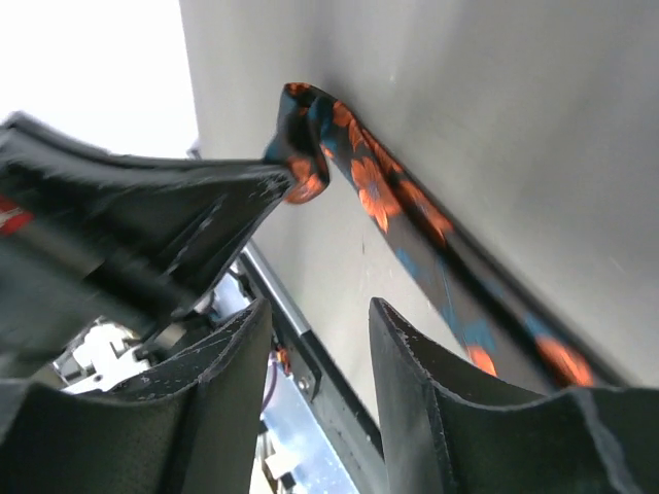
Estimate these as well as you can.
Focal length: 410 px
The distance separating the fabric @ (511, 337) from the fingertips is 3.2 inches.
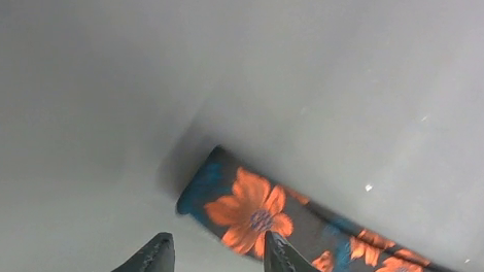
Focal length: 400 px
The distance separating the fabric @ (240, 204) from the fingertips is 1.3 inches.
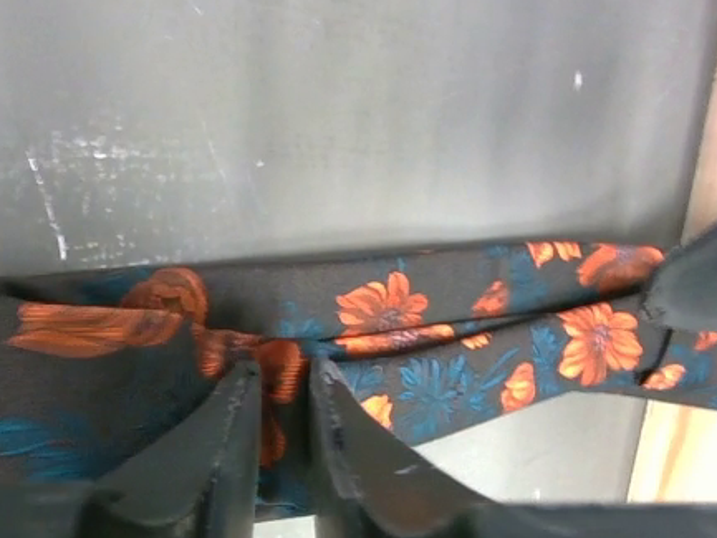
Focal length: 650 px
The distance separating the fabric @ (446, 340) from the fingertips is 3.3 inches.
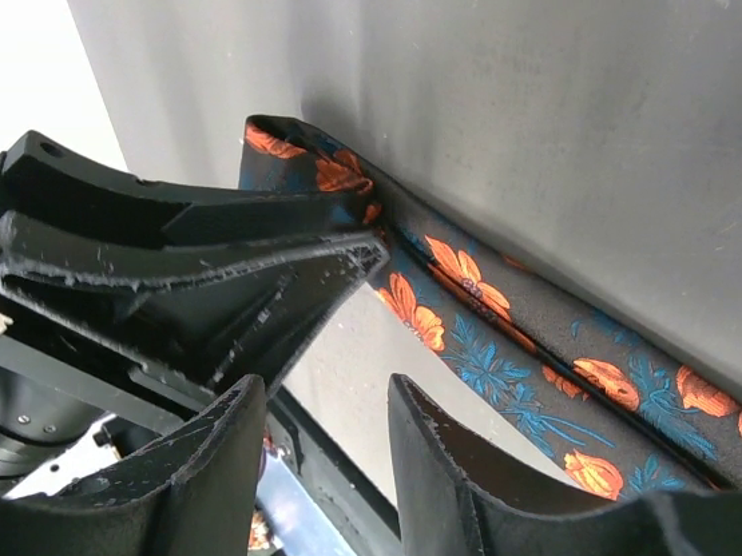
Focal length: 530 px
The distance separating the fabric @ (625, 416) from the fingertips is 3.5 inches.
